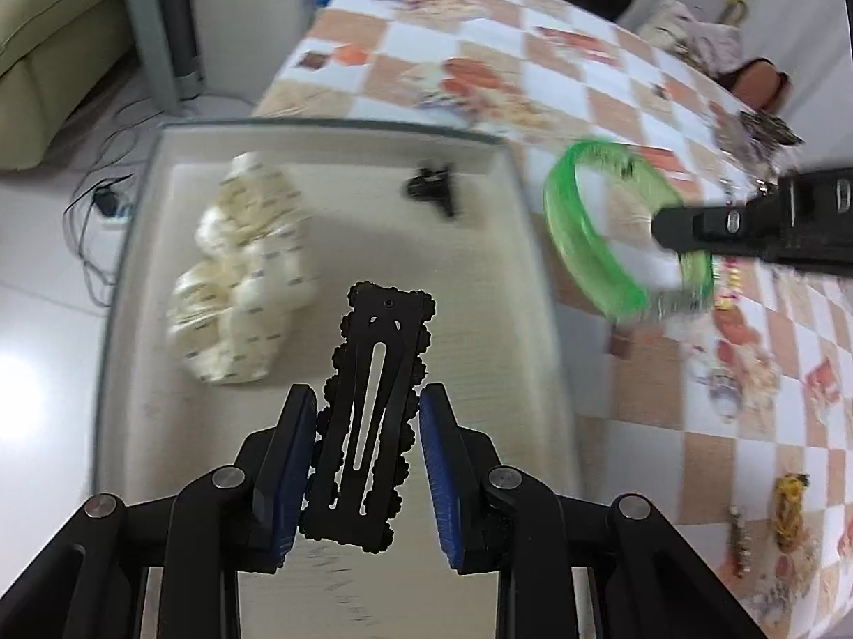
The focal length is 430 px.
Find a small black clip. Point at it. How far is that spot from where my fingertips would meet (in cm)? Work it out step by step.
Where the fingertips would meet: pixel (367, 398), depth ≈ 13.1 cm
Small black clip: pixel (431, 185), depth ≈ 24.3 cm
Ahead = object depth - fingertip depth = 24.3 - 13.1 = 11.2 cm
Right of the fingertips ≈ 3.7 cm
Down from the fingertips ≈ -9.3 cm
Straight-line distance = √(ahead² + right² + down²) = √(11.2² + 3.7² + (-9.3)²) = 15.0 cm
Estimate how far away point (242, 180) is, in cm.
18.6
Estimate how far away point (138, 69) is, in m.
1.059
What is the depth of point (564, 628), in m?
0.042
